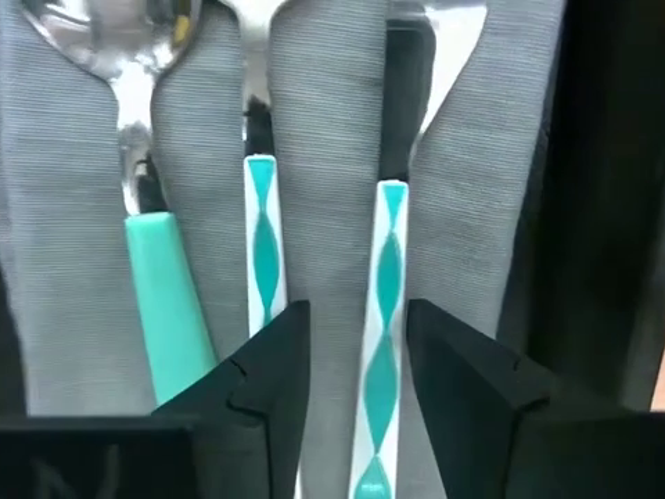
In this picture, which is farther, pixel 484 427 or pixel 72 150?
pixel 72 150

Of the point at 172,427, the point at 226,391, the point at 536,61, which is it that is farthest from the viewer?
the point at 536,61

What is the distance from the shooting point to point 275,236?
103mm

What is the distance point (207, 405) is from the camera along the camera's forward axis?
0.061 metres

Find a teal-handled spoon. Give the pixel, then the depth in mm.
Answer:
[155, 290], 104 mm

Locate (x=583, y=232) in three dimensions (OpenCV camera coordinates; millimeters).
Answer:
(55, -4, 99)

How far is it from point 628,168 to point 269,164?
74 mm

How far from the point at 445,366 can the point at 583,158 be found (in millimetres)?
55

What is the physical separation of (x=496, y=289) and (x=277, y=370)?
61 mm

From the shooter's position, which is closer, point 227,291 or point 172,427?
point 172,427

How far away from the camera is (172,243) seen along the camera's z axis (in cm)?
10.3

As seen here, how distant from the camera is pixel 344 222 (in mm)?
105

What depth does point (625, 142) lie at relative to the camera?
0.296ft

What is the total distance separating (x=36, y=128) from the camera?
0.099m

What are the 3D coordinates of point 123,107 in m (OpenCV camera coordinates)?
(-0.046, -0.031, 0.098)

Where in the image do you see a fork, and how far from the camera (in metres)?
(259, 221), 0.102 metres

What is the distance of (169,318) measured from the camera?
0.349 feet

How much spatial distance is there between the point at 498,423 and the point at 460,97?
0.215ft

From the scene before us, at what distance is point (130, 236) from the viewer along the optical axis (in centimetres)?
10.2

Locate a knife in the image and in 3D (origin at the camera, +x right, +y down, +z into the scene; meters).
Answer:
(387,277), at (0.013, 0.007, 0.106)
